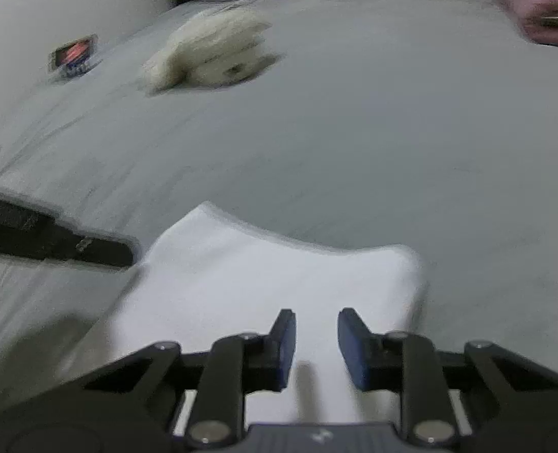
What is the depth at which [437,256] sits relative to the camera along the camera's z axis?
24.6 cm

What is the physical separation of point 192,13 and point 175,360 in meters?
1.710

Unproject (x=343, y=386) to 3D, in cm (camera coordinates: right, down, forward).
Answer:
(3.2, 8.3, 18.1)

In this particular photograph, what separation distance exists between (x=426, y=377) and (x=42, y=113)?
979mm

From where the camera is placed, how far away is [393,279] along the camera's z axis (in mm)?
218

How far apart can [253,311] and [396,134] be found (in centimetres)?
25.3

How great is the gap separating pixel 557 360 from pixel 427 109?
329mm

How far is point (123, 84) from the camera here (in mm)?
742

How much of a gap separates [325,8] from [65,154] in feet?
2.878

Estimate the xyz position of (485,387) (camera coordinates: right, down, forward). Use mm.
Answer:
(43, 34, 65)

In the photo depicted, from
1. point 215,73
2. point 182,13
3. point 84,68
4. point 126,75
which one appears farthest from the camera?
point 182,13

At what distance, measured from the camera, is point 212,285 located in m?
0.244

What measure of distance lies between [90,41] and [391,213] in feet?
4.045

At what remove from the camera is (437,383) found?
0.224 ft

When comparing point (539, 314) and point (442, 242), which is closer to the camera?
point (539, 314)

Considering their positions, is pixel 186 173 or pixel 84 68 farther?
pixel 84 68

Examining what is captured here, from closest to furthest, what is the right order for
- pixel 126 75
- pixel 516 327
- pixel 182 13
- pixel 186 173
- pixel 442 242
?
pixel 516 327, pixel 442 242, pixel 186 173, pixel 126 75, pixel 182 13

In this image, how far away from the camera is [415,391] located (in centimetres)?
6.7

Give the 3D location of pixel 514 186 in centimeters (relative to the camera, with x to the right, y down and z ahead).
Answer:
(20.4, -3.6, 28.1)

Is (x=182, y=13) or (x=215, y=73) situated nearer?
(x=215, y=73)

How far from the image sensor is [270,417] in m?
0.180

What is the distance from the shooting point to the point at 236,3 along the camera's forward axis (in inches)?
56.90

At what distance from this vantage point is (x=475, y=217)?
26.6cm
